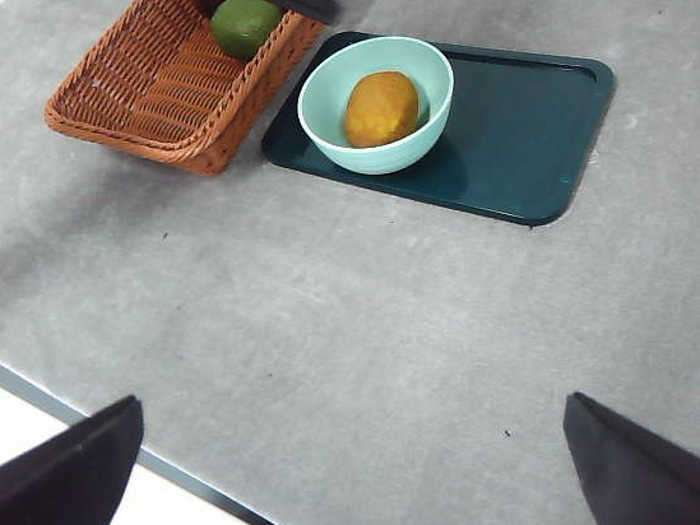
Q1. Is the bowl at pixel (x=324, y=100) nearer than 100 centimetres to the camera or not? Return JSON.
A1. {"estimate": true}

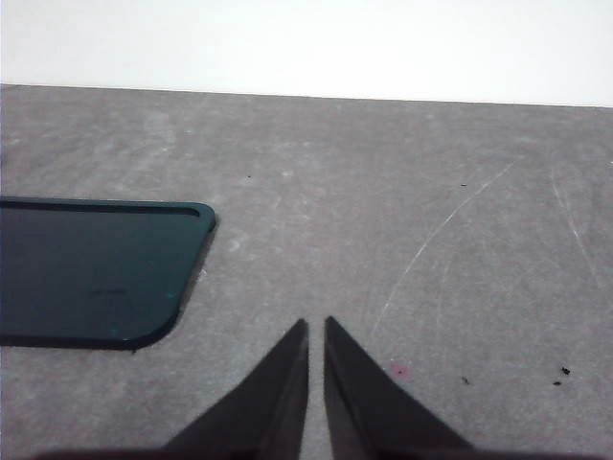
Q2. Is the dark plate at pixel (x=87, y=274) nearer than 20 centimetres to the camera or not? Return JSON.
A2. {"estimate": false}

